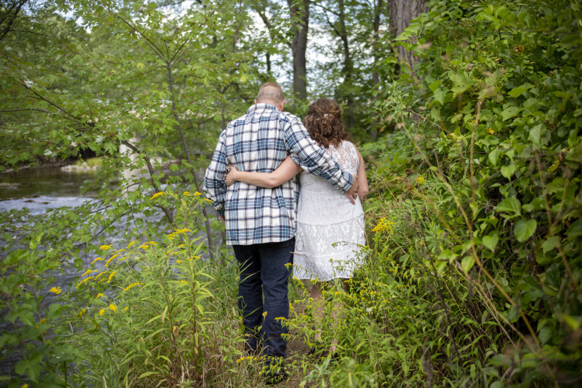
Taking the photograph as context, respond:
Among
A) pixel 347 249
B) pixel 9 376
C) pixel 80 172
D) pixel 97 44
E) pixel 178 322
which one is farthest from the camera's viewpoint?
pixel 80 172

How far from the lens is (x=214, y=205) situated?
292 centimetres

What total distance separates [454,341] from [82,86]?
548 centimetres

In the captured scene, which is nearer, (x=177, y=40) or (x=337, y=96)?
(x=177, y=40)

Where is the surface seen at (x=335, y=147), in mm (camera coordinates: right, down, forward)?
(341, -352, 2838)

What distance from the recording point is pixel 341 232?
8.86 feet

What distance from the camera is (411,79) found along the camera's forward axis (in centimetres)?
285

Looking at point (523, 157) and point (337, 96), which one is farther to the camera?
point (337, 96)

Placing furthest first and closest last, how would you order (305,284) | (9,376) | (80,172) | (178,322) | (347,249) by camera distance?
(80,172), (305,284), (347,249), (178,322), (9,376)

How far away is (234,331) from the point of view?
2553 millimetres

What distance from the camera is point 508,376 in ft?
5.45

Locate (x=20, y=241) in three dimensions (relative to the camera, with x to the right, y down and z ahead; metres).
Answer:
(-2.71, 0.48, 3.71)

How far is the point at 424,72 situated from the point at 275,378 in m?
2.66

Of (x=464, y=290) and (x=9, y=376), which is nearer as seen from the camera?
(x=9, y=376)

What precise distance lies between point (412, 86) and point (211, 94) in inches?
94.4

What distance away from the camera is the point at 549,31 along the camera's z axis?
1553 millimetres

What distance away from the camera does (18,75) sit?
352cm

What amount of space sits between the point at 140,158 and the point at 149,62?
5.60 feet

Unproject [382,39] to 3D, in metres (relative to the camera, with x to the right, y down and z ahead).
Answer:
(1.36, -2.31, 5.55)

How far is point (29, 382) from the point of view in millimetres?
1729

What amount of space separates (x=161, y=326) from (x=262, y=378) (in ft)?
2.53

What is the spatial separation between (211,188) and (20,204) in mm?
10004

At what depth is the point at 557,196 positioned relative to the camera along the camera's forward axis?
54.0 inches
